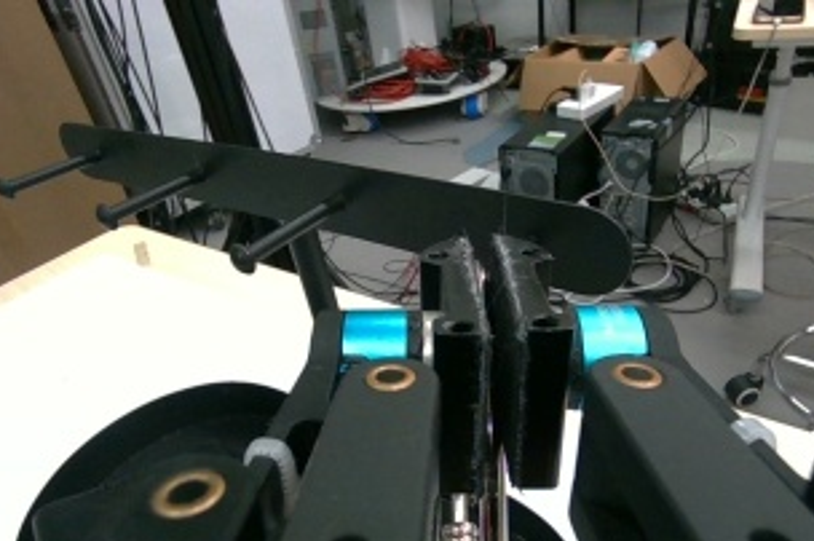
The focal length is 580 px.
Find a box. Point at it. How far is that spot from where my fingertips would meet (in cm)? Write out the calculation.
Where the fingertips would meet: at (479, 354), depth ≈ 11.2 cm
Box: at (577, 57), depth ≈ 239.7 cm
Ahead = object depth - fingertip depth = 239.7 - 11.2 = 228.5 cm
Right of the fingertips ≈ 58.4 cm
Down from the fingertips ≈ -109.3 cm
Distance = √(ahead² + right² + down²) = √(228.5² + 58.4² + (-109.3)²) = 259.9 cm
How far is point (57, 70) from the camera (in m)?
1.57
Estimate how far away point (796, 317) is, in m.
1.40
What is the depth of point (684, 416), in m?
0.07
